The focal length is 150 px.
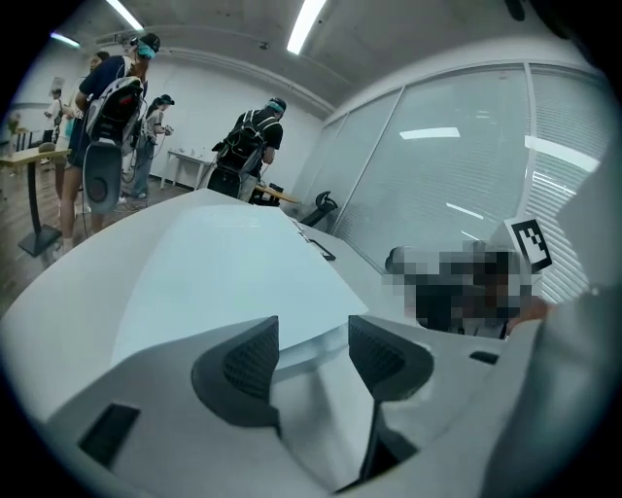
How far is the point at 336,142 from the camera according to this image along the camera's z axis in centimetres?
182.5

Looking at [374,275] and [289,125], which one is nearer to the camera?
[374,275]

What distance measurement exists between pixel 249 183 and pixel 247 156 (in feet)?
0.808

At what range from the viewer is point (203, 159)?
2338mm

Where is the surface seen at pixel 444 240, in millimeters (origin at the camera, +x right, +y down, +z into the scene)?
(584, -24, 526)

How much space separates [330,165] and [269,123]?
38.04 inches

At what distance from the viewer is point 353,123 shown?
5.139 ft

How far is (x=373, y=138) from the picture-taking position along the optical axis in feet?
3.693

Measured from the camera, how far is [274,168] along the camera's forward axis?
289.2 cm

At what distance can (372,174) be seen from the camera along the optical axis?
41.28 inches

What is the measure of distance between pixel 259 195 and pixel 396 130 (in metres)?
2.333

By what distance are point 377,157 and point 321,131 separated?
243.9 centimetres

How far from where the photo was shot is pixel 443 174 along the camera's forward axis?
566mm

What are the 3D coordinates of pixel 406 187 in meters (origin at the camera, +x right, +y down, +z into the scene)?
(0.561, -0.355, 0.764)

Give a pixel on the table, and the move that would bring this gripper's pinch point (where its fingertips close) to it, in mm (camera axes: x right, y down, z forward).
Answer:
(276,194), offset (-545, -810, 1917)

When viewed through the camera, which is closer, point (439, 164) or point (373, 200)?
point (439, 164)

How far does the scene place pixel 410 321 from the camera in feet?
1.366

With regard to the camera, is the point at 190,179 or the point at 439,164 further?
the point at 190,179
